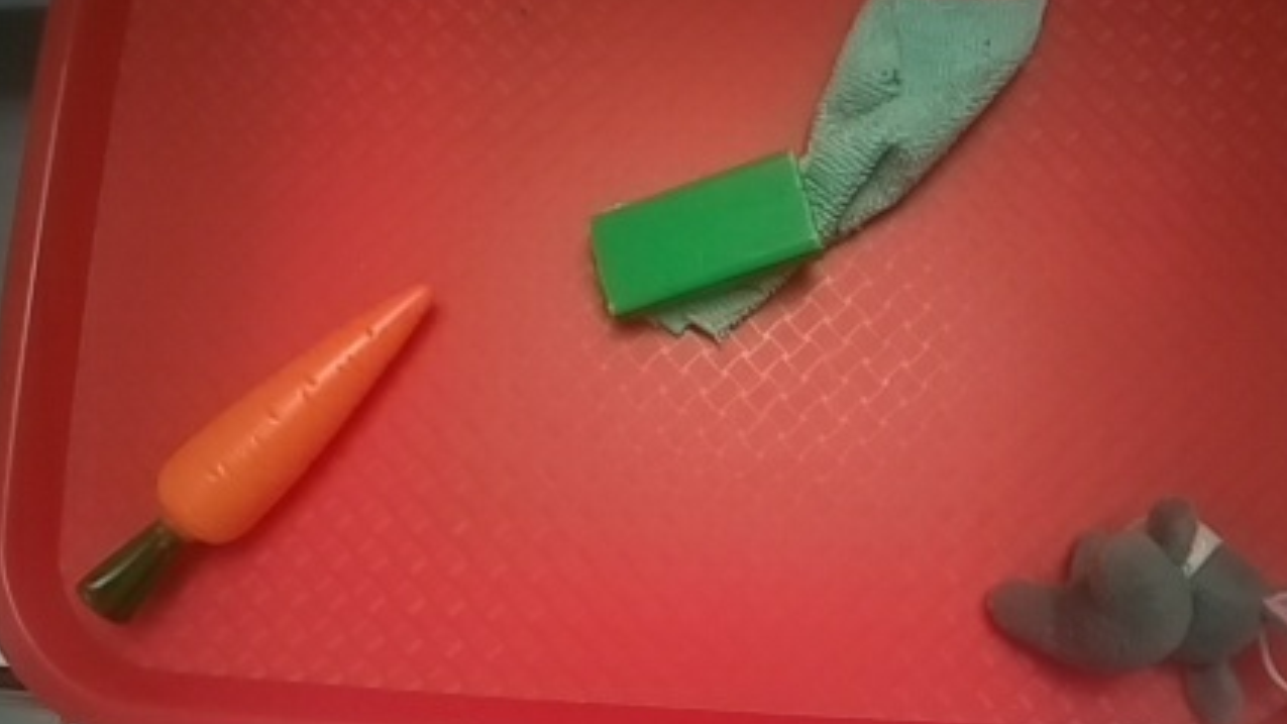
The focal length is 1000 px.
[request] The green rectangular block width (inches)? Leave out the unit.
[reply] 1.3
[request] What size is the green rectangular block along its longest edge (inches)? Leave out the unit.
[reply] 2.5
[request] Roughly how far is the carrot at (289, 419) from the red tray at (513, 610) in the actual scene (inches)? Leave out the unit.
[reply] 3.3
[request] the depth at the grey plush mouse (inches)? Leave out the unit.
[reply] 10.7
